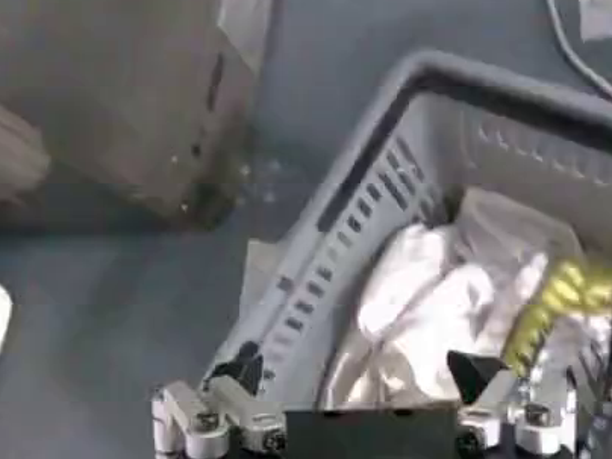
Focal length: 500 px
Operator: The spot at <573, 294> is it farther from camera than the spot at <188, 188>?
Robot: no
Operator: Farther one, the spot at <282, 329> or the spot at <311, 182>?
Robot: the spot at <311, 182>
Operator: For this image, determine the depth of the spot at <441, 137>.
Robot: 19.9 inches
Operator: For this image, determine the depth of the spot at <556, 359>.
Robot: 17.6 inches
